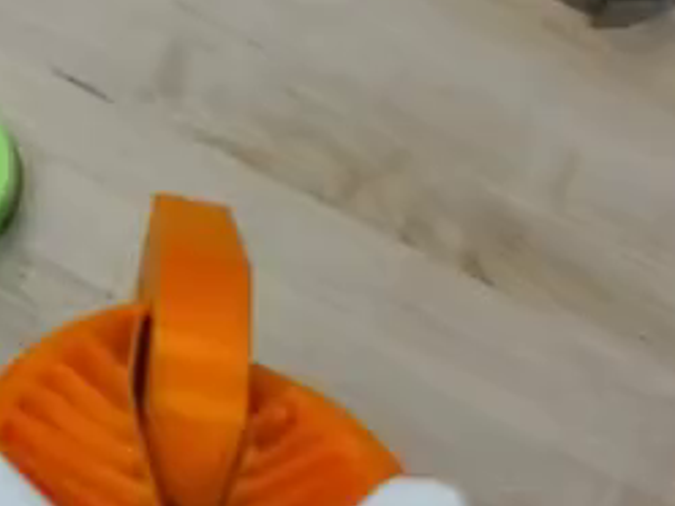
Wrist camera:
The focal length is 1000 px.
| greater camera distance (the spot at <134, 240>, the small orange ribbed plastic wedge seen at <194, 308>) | the spot at <134, 240> |
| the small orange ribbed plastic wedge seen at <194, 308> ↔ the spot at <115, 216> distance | 33 cm |
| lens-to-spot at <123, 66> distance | 52 cm |
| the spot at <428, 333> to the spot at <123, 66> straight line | 21 cm |
